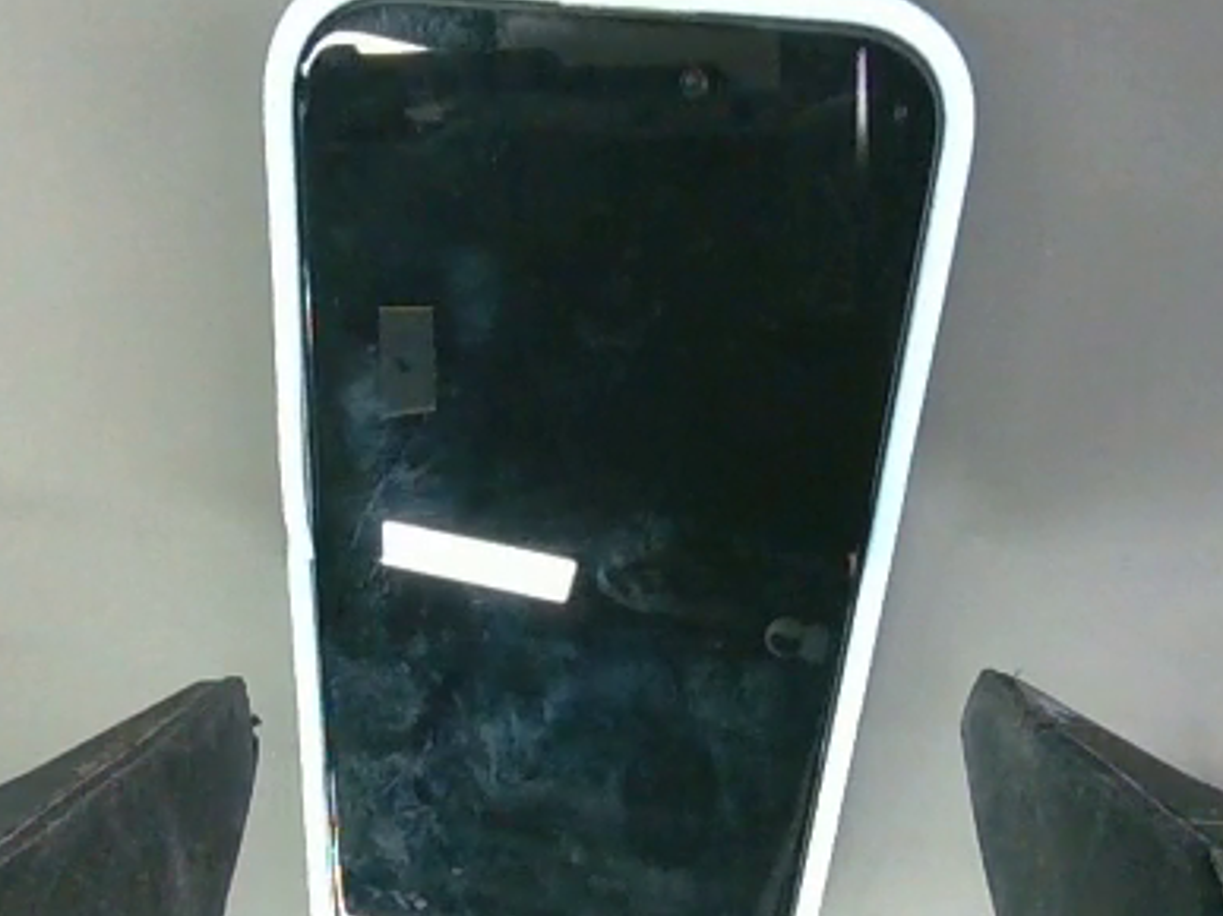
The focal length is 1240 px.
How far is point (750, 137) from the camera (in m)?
0.138
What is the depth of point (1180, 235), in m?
0.149
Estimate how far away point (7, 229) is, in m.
0.146
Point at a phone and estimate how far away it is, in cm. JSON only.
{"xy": [617, 219], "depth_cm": 14.2}
